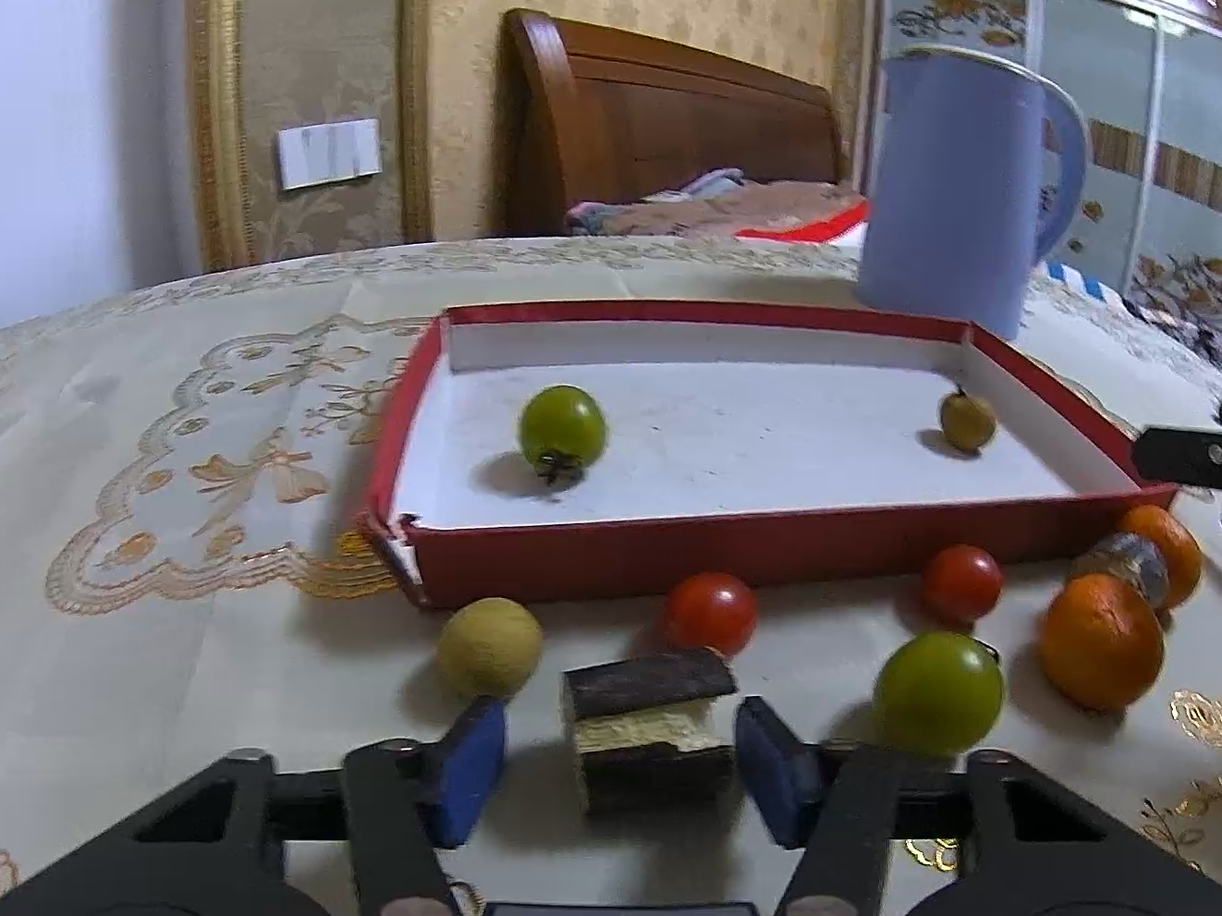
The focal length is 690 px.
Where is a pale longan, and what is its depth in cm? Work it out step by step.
Location: (491, 648)
Opposite edges: (436, 644), (542, 652)
Span in the image = √((542 − 436)² + (652 − 644)²) = 106 px
True span ≈ 2.7 cm
Depth = focal length × true span / span in the image = 690 × 2.7 / 106 = 17.6 cm
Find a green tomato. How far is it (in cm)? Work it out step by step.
Location: (563, 426)
Opposite edges: (527, 400), (592, 465)
Span in the image = √((592 − 527)² + (465 − 400)²) = 92 px
True span ≈ 3.5 cm
Depth = focal length × true span / span in the image = 690 × 3.5 / 92 = 26.2 cm
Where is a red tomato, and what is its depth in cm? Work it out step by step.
Location: (711, 613)
Opposite edges: (667, 603), (755, 621)
Span in the image = √((755 − 667)² + (621 − 603)²) = 90 px
True span ≈ 2.6 cm
Depth = focal length × true span / span in the image = 690 × 2.6 / 90 = 19.9 cm
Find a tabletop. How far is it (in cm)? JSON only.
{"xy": [165, 449], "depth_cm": 28.2}
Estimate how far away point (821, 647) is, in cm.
19.9
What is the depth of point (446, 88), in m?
0.991
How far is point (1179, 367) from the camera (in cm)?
52.2
